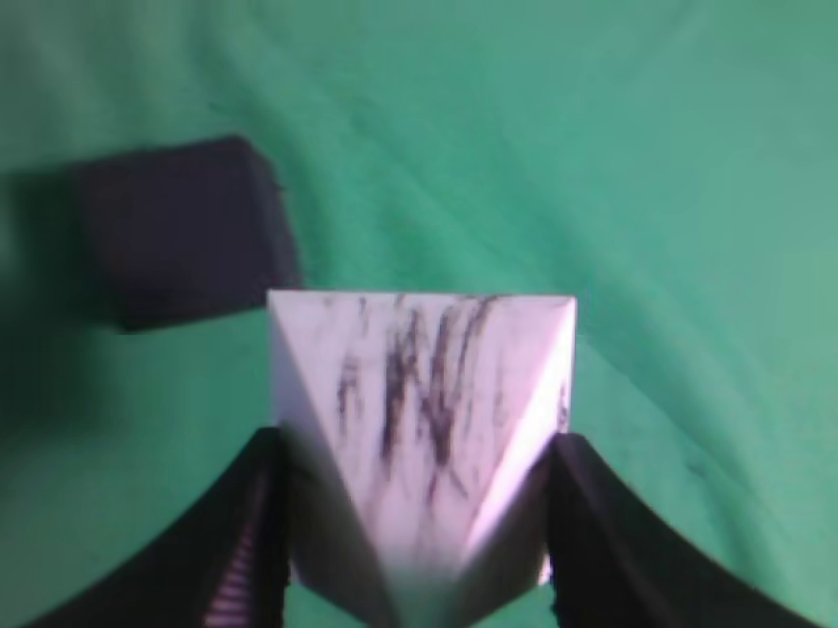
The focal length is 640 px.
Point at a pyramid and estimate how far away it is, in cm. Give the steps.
Pixel: (420, 404)
Edge pixels: (291, 457), (539, 462)
Apparent size = √((539 - 291)² + (462 - 457)²) = 248 px
Real size ≈ 4.1 cm
Distance = focal length · real size / apparent size = 640 · 4.1 / 248 = 10.6 cm
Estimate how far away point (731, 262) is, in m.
0.302
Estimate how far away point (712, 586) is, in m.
0.072
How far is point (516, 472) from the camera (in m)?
0.101
